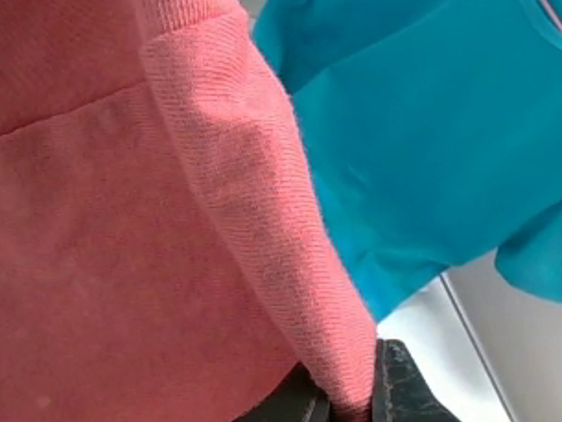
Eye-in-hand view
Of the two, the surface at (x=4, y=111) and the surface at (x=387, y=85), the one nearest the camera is the surface at (x=4, y=111).
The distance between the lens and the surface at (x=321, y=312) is 4 in.
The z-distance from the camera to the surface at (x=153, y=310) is 6 in.
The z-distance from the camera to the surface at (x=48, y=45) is 6 in.
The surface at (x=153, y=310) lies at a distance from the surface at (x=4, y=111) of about 2 in.
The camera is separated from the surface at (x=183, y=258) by 6 in.
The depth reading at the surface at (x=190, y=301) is 6 in.
